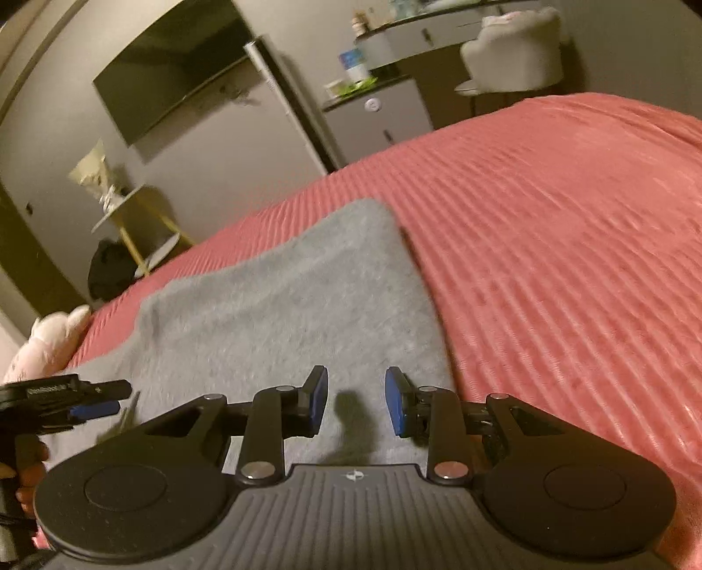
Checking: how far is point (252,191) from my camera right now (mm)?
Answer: 1831 mm
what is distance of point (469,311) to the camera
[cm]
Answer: 20.7 cm
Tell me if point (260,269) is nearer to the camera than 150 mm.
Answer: No
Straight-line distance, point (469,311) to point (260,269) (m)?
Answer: 0.197 m
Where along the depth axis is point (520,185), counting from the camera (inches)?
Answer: 11.1 in
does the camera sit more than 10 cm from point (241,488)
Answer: No
